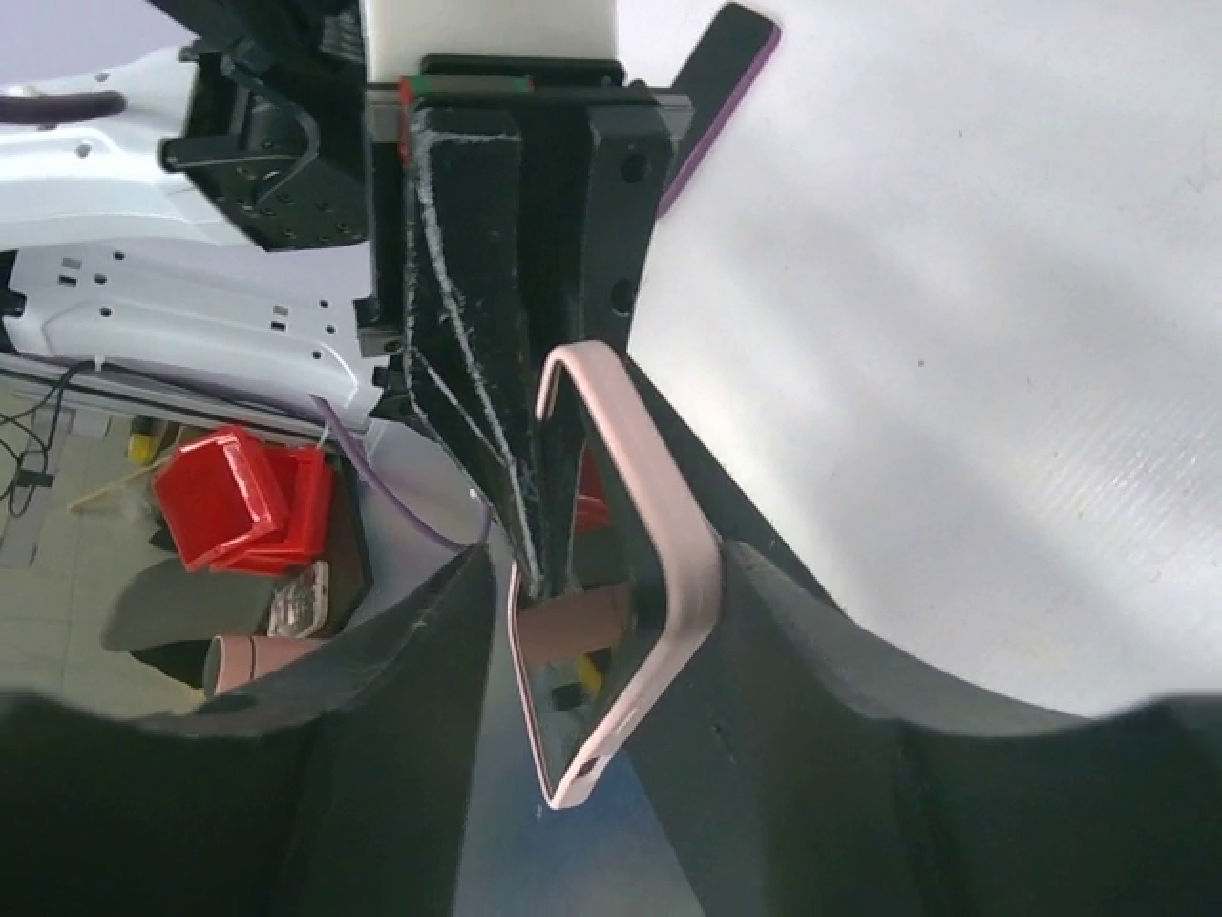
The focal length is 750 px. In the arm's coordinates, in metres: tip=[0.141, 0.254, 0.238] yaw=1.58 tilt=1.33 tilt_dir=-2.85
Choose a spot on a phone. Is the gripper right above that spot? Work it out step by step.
Phone: pixel (638, 648)
Where the gripper would land: (622, 559)
Gap right in the image ≈ -0.003 m
Gap up in the image ≈ -0.017 m
Image right, in the arm's axes = (cos(yaw), sin(yaw)) = (cos(1.58), sin(1.58)) = (-0.009, 1.000)
Image up, in the arm's axes = (-sin(yaw), cos(yaw)) = (-1.000, -0.009)
Move = gap right × image right + gap up × image up = -0.003 × (-0.009, 1.000) + (-0.017) × (-1.000, -0.009) = (0.017, -0.003) m
Target = tip + move = (0.141, 0.254) + (0.017, -0.003) = (0.158, 0.251) m
Length of the move = √(0.017² + (-0.003)²) = 0.017 m
Lined up (within 0.02 m)? 0.017 < 0.02, so yes
